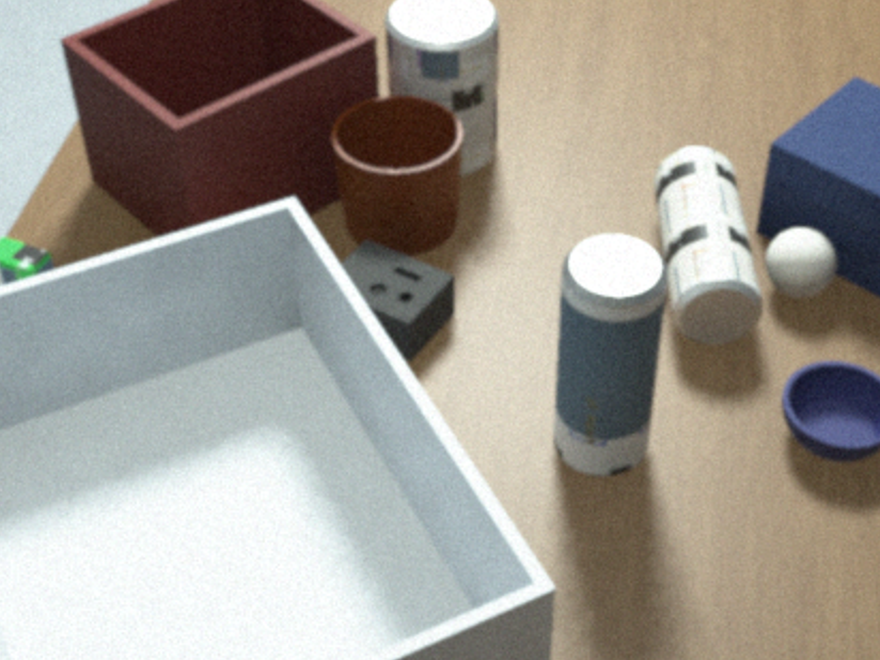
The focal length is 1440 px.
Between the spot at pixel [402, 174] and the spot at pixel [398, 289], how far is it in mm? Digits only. 72
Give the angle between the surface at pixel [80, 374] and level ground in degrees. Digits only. 90
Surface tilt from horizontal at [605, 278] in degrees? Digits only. 0
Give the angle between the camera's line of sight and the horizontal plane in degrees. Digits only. 44
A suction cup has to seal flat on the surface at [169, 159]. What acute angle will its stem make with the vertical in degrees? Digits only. 89
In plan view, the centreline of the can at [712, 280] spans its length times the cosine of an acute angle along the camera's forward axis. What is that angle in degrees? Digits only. 2
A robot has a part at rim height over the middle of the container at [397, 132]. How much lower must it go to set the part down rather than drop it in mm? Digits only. 64
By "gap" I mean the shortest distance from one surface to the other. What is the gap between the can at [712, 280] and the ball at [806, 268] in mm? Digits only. 10
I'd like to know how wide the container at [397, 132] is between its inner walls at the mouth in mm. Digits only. 77
